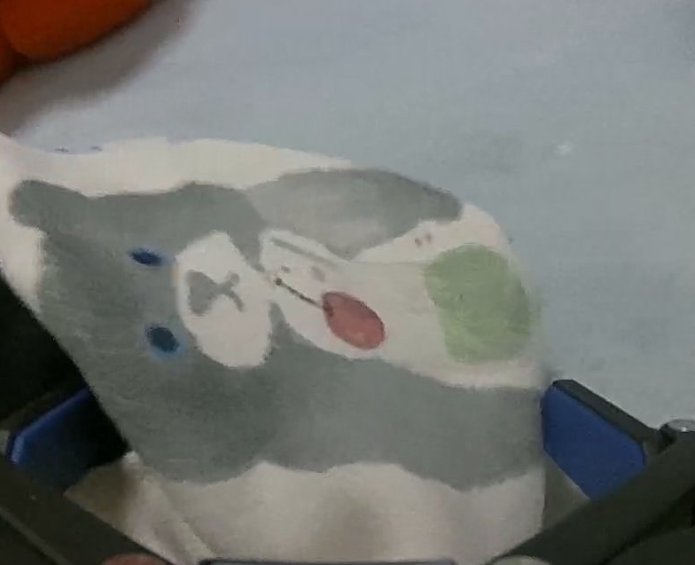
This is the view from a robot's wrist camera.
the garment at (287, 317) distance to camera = 121 mm
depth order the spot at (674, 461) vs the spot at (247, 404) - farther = the spot at (247, 404)
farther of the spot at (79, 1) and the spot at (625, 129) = the spot at (79, 1)
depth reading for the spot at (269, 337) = 116 mm
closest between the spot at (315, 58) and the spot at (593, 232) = the spot at (593, 232)
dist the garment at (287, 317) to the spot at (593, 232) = 158 mm
